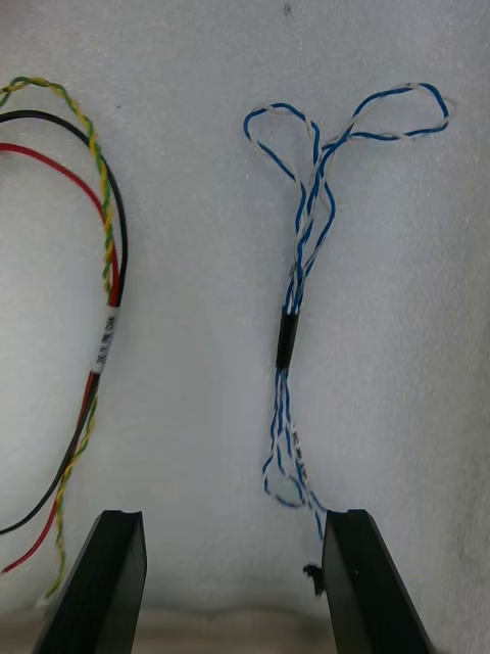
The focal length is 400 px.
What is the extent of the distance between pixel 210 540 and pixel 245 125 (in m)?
0.150

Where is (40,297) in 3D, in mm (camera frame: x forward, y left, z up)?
(132, 65, 9)

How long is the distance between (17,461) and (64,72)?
134 mm

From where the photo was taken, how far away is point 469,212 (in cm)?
12.1

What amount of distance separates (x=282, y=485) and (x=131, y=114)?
0.443ft

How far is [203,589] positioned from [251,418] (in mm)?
82

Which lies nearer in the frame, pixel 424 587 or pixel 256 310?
pixel 256 310

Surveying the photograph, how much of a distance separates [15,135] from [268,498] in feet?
0.487

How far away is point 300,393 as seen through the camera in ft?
0.460

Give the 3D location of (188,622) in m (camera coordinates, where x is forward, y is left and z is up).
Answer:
(0.163, 0.020, -0.121)

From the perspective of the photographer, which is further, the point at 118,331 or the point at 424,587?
the point at 424,587

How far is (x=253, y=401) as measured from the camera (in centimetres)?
14.1

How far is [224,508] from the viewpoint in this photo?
155mm

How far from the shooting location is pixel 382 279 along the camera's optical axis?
0.419ft

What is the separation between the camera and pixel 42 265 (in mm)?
129

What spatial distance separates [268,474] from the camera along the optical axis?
0.493ft

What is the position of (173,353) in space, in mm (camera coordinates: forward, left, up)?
(137, 21, -9)

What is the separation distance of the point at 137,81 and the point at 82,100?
1.7 centimetres

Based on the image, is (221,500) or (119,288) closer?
(119,288)

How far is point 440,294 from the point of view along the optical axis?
0.129 metres

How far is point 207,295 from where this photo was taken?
13.0 centimetres
